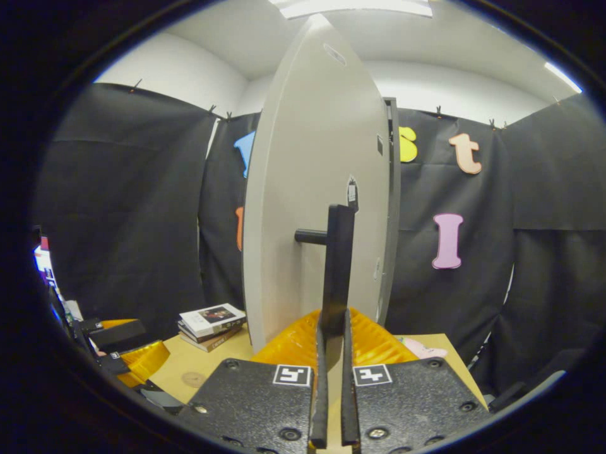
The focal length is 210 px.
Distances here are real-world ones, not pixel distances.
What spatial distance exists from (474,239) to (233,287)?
103.9cm

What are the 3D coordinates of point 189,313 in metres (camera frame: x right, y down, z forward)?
(-0.215, 0.173, 0.296)

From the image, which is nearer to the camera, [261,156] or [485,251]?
[261,156]

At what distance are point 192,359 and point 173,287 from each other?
0.767 m

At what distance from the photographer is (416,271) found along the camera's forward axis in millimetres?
429

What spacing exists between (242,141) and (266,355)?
106.2 cm

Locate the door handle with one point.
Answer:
(337, 272)

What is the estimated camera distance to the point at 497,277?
1.130ft

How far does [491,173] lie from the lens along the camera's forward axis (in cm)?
35.5

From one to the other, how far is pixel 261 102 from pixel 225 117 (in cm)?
24.2

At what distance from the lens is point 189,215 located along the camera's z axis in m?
0.913

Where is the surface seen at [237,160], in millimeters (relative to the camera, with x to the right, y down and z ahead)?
(-340, -376, 934)

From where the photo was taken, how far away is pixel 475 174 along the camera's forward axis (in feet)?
1.235

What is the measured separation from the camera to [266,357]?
7.7 centimetres

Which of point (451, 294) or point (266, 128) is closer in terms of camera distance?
point (266, 128)

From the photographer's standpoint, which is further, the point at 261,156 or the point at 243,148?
the point at 243,148

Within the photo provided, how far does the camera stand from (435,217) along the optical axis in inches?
16.44

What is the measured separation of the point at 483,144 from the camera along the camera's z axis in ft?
1.183
